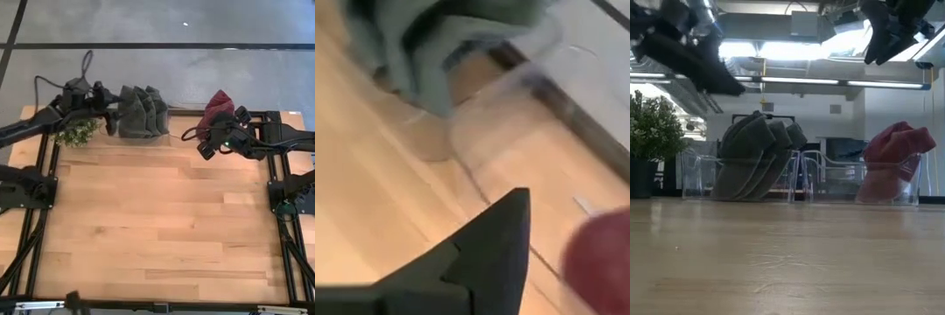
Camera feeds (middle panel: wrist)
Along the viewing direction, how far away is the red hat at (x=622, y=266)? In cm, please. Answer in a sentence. From the lens, the red hat at (x=622, y=266) is about 28.8cm away.
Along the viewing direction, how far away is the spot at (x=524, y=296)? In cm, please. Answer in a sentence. From the lens, the spot at (x=524, y=296) is about 35.2cm away.
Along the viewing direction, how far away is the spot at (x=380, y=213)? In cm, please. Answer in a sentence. From the lens, the spot at (x=380, y=213) is about 38.1cm away.
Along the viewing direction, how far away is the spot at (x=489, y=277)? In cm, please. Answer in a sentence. From the lens, the spot at (x=489, y=277) is about 6.7cm away.
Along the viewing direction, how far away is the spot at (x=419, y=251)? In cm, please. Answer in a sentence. From the lens, the spot at (x=419, y=251) is about 36.7cm away.
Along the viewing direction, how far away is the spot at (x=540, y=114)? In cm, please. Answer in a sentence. From the lens, the spot at (x=540, y=114) is about 44.3cm away.
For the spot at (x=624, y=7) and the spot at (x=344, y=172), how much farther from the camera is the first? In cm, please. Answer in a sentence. With the spot at (x=344, y=172) set to zero depth, the spot at (x=624, y=7) sits at 150.3cm.
